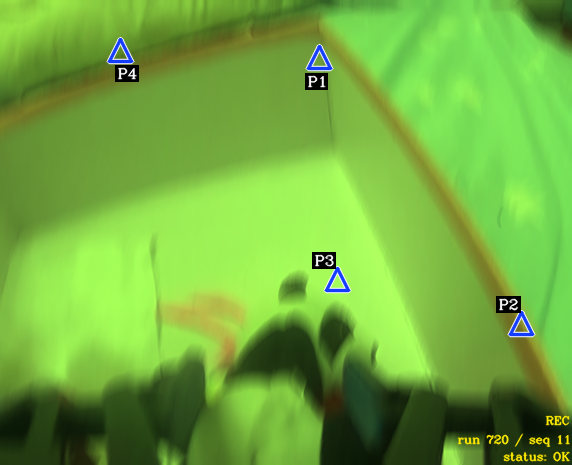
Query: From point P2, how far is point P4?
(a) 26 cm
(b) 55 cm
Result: (b) 55 cm
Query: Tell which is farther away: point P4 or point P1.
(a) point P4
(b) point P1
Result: (a) point P4
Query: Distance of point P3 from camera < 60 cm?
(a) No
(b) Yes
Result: (b) Yes
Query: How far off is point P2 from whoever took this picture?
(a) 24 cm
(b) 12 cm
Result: (b) 12 cm
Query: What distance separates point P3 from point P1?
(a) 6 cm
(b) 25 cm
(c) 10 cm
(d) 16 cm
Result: (d) 16 cm
